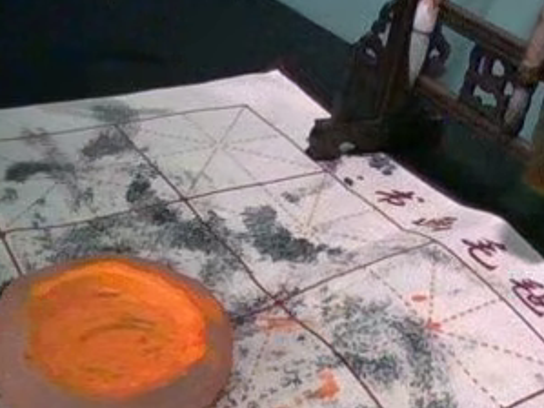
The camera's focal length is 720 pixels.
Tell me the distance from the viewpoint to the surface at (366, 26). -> That's 0.642 meters.
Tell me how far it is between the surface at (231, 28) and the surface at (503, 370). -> I get 0.437 meters.
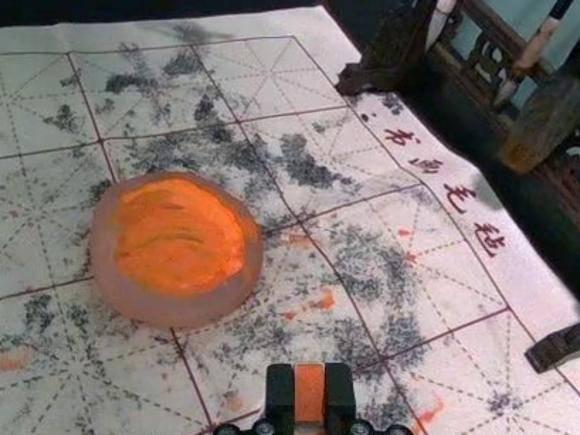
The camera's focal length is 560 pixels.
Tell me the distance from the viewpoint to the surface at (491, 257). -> That's 0.364 meters.
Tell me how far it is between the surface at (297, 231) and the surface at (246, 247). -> I get 0.046 meters.
